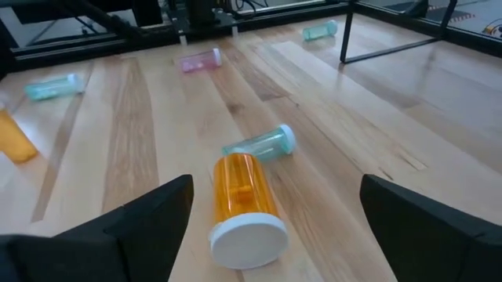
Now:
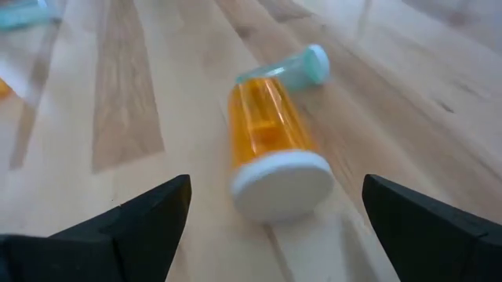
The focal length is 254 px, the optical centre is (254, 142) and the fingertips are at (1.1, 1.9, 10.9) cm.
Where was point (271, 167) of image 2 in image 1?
[240, 224]
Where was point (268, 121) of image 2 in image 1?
[243, 187]
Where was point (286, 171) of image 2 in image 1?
[251, 227]
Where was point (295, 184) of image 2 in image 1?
[259, 238]
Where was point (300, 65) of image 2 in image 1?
[274, 139]
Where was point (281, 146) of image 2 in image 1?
[249, 208]
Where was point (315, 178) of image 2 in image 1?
[274, 235]
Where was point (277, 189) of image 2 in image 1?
[245, 241]
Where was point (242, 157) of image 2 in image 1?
[221, 214]
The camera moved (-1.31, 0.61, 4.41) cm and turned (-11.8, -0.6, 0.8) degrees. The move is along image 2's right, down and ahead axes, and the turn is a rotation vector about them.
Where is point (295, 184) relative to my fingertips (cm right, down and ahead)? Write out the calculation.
In image 1: (259, 238)
Lens distortion: small
With the camera's turn undone = (259, 238) rotated by (11.8, 0.6, -0.8) degrees = (262, 182)
Shift in x = 262 − 295 = -33 px
Pixels from centre = 262 − 254 = 8 px
Depth = (focal length × move right − pixels from centre × move ahead) ÷ shift = (254 × (-1.31) − 8 × 4.41) ÷ (-33) = (-332.74 − 35.28) ÷ (-33) = -368.02 ÷ (-33) = 11.2 cm
Right of the camera = (x − centre x) × depth ÷ focal length = (295 − 254) × 11.2 ÷ 254 = 1.8 cm
Down from the camera = (y − centre y) × depth ÷ focal length = (184 − 142) × 11.2 ÷ 254 = 1.9 cm
From the fingertips = (right, down, depth) − fingertips = (1.8, 1.9, 11.2) − (1.1, 1.9, 10.9) = (0.7, 0.0, 0.3) cm
Between the fingers? yes
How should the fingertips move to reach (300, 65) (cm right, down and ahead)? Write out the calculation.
In image 1: (274, 139)
Lens distortion: small
With the camera's turn undone = (274, 139) rotated by (11.8, 0.6, -0.8) degrees = (277, 85)
Shift in x = 277 − 300 = -23 px
Pixels from centre = 277 − 254 = 23 px
Depth = (focal length × move right − pixels from centre × move ahead) ÷ shift = (254 × (-1.31) − 23 × 4.41) ÷ (-23) = (-332.74 − 101.43) ÷ (-23) = -434.17 ÷ (-23) = 18.9 cm
Right of the camera = (x − centre x) × depth ÷ focal length = (300 − 254) × 18.9 ÷ 254 = 3.4 cm
Down from the camera = (y − centre y) × depth ÷ focal length = (65 − 142) × 18.9 ÷ 254 = -5.7 cm
From the fingertips = (right, down, depth) − fingertips = (3.4, -5.7, 18.9) − (1.1, 1.9, 10.9) = (2.3, -7.6, 8.0) cm
Between the fingers? no
